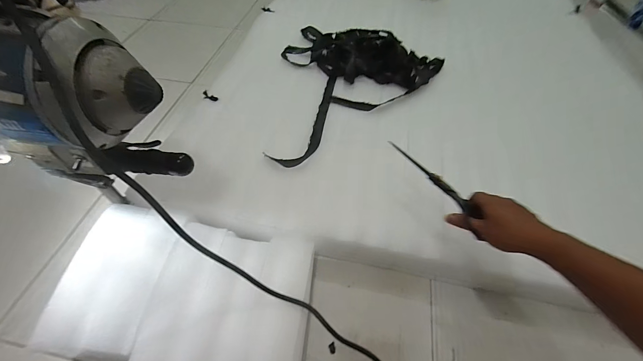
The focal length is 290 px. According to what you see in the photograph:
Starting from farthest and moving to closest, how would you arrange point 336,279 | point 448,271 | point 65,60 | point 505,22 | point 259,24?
1. point 505,22
2. point 259,24
3. point 336,279
4. point 448,271
5. point 65,60

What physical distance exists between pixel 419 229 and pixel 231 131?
484 mm

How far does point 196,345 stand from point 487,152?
2.253 feet

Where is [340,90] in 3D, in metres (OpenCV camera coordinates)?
(0.055, -0.257, 0.814)

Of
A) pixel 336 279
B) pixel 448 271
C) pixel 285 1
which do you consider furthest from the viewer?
pixel 285 1

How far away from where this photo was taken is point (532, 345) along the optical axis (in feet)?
1.659

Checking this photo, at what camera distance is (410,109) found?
75.6 centimetres

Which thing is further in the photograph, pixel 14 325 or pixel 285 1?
pixel 285 1

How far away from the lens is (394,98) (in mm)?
789

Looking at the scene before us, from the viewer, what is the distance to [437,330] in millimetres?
536

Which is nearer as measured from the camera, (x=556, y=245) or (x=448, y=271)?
(x=556, y=245)

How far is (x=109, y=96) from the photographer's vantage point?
324 mm

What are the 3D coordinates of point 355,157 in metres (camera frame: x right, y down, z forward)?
(0.077, -0.053, 0.650)

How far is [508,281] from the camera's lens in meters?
0.510

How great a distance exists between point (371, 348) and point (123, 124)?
53.4 cm

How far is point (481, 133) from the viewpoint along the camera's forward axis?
0.699m

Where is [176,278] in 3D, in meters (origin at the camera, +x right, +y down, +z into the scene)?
(-0.241, 0.164, 0.475)

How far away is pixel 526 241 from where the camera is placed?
363 mm

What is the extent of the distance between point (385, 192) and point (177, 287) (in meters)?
0.418

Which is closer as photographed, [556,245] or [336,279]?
[556,245]

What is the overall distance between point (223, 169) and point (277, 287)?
0.285 metres

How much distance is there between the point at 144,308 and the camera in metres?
0.451

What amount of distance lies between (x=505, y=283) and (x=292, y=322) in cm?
38.5
